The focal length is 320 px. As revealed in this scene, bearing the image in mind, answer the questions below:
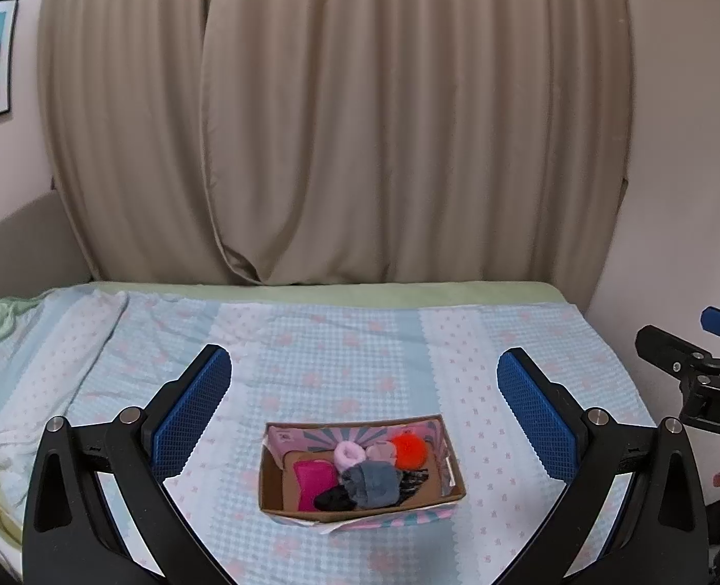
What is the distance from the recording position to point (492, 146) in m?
0.800

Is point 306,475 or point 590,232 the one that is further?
point 590,232

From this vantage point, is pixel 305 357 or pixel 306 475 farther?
pixel 305 357

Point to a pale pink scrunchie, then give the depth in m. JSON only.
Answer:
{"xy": [348, 454], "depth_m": 0.526}

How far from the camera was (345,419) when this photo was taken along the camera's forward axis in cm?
63.4

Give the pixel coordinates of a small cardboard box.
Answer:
(447,497)

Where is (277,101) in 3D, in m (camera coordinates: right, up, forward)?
(-0.218, 0.489, 0.695)

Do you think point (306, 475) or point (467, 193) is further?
point (467, 193)

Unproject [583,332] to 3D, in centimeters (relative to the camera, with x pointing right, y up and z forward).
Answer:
(67.3, -13.9, 78.3)

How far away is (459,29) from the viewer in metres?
0.610

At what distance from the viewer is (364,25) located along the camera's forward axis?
598mm

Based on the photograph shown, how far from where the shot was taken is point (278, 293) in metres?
1.002

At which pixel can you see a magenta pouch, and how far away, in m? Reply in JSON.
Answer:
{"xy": [313, 479], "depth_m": 0.453}

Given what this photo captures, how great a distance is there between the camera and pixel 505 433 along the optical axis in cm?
57.7

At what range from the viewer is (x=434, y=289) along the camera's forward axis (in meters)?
1.003

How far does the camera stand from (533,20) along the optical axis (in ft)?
1.829

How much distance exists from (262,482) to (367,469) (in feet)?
0.550

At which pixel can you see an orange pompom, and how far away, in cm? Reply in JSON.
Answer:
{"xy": [408, 448], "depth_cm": 52.1}

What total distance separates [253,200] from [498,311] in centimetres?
78.4

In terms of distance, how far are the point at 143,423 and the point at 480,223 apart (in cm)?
101.3

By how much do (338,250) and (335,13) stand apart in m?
0.703

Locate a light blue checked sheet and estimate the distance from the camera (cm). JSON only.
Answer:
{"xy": [344, 355], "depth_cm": 78.3}
